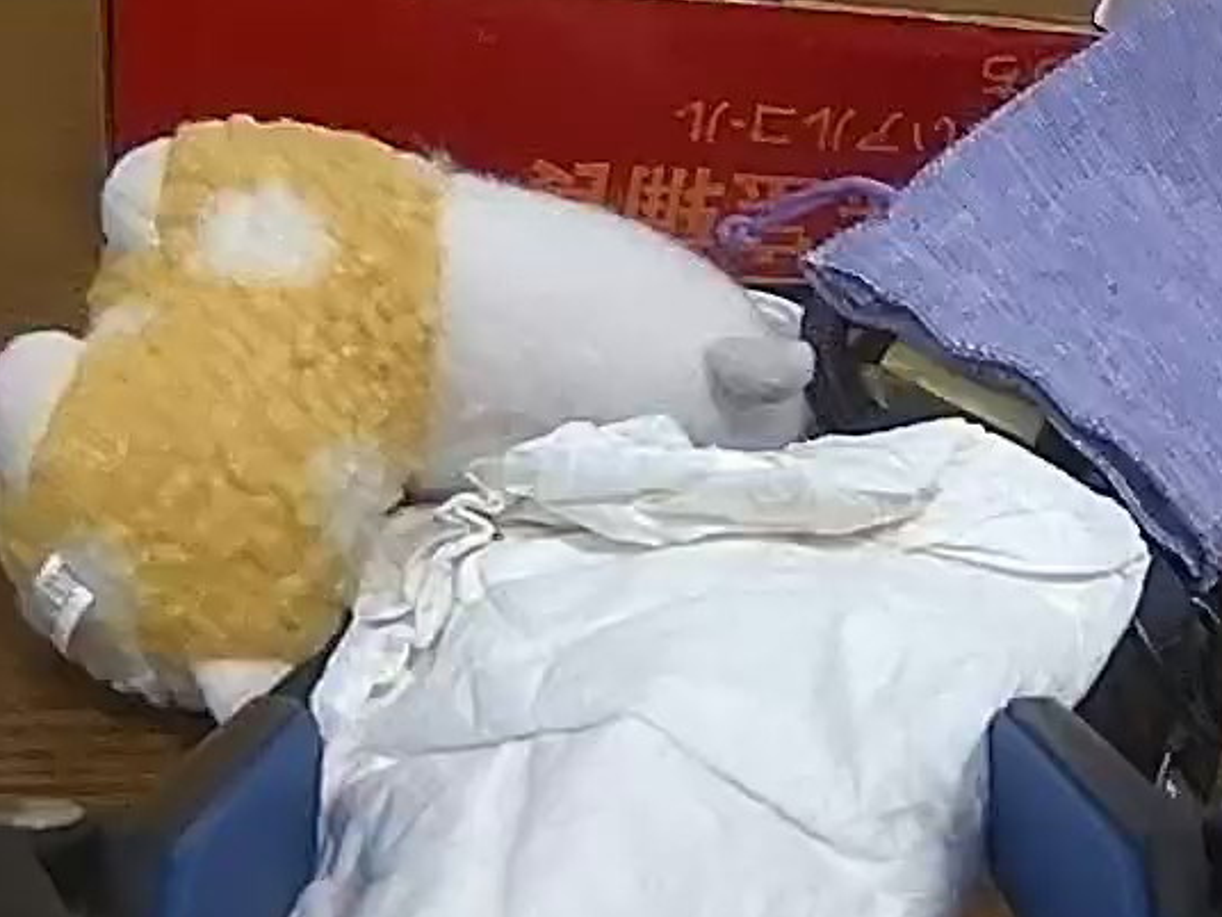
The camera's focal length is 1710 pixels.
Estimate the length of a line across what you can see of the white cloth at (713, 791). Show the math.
Actual size: about 6.1 cm
Edges: (320, 676), (970, 867)
Apparent size = sqrt((970 - 320)^2 + (867 - 676)^2) = 677 px
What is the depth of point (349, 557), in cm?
23.6
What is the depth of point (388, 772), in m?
0.14
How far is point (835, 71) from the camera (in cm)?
34.8
